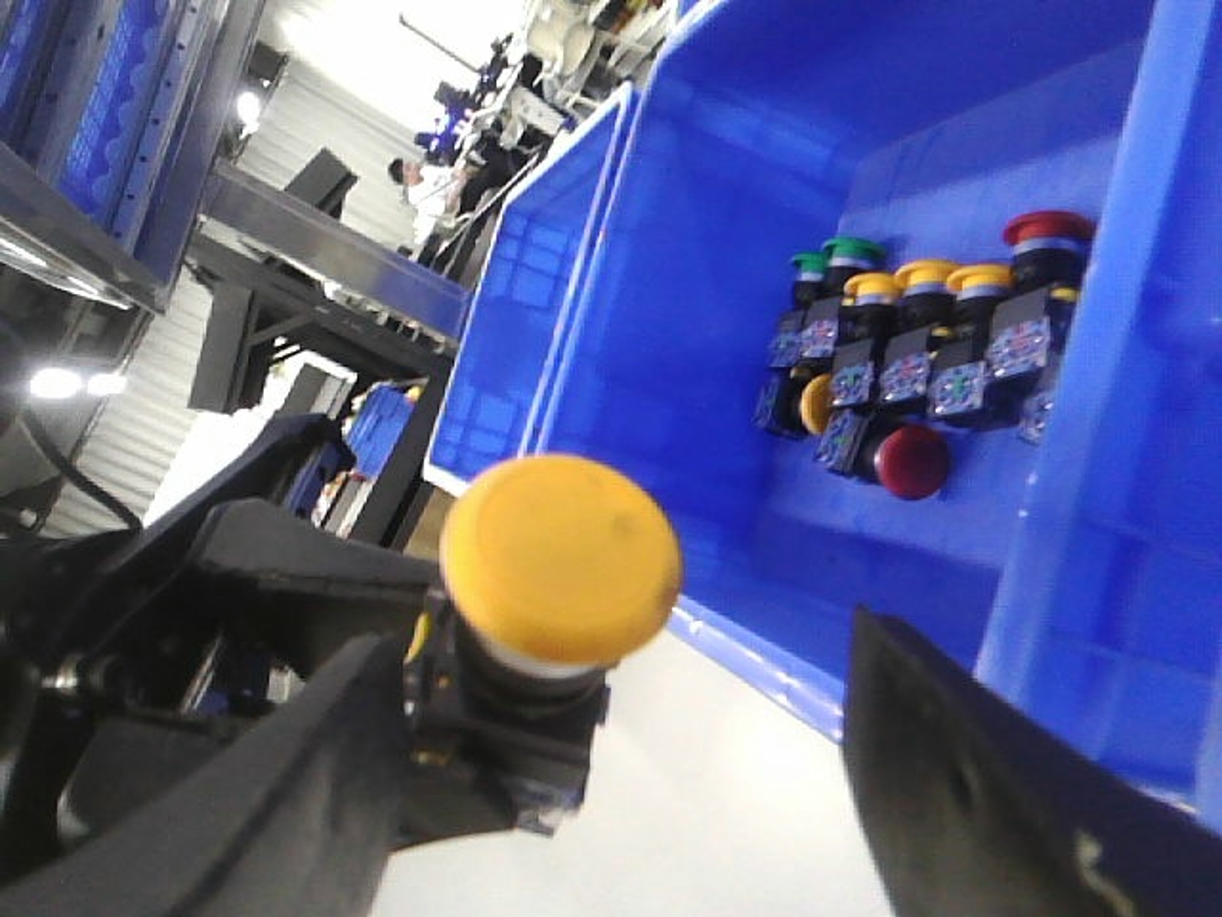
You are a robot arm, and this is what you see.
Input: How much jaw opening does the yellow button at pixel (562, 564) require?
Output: Approx. 3.9cm
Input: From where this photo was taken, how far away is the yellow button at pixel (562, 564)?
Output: Approx. 14.8cm
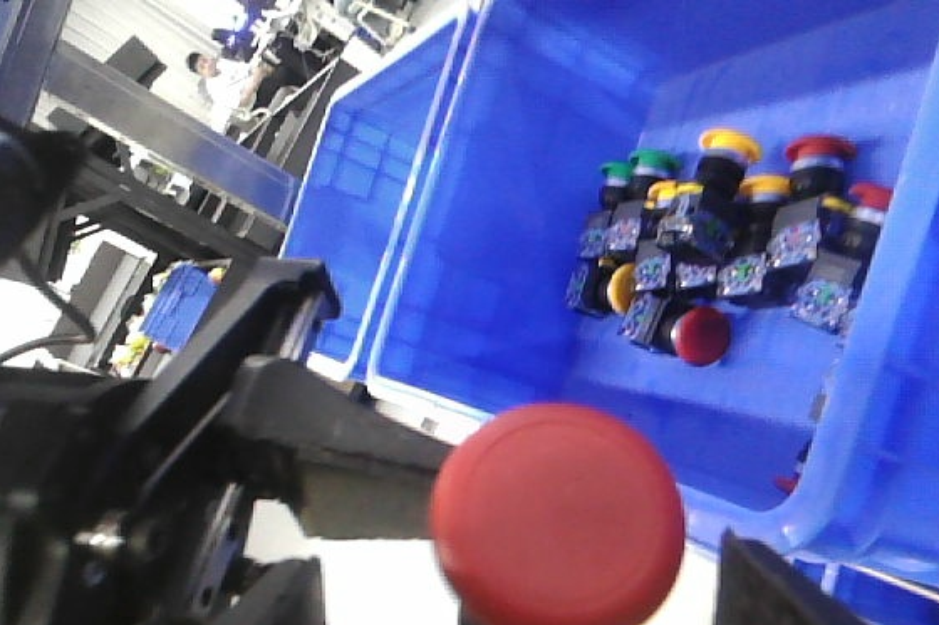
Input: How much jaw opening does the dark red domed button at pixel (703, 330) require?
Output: Approx. 3.9cm
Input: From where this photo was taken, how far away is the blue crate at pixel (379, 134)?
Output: Approx. 106.7cm
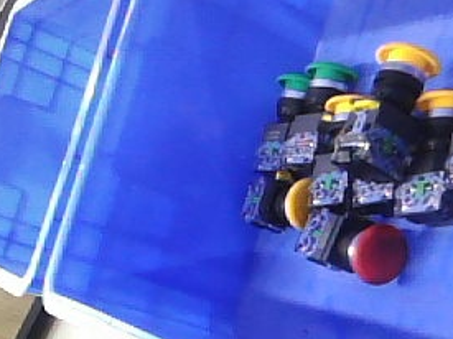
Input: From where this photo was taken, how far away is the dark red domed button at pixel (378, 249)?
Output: Approx. 50.2cm
